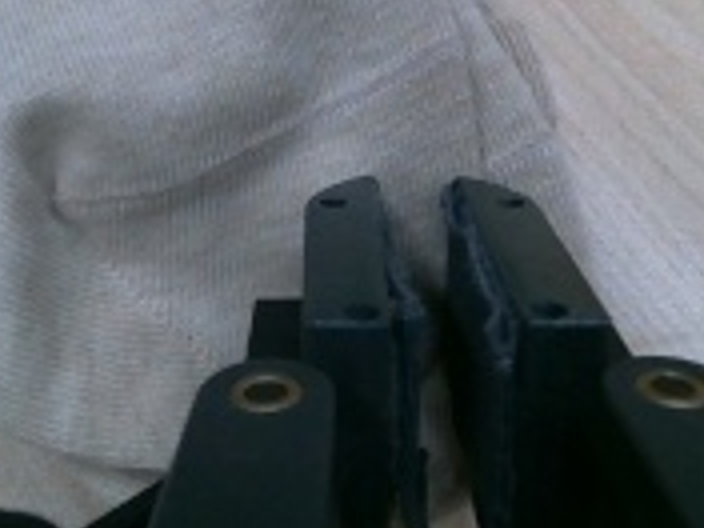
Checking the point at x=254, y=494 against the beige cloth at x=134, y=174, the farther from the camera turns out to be the beige cloth at x=134, y=174.
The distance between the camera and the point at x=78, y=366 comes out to ten centimetres.
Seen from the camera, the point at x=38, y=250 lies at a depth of ten centimetres.
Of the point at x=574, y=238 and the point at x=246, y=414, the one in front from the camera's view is the point at x=246, y=414.
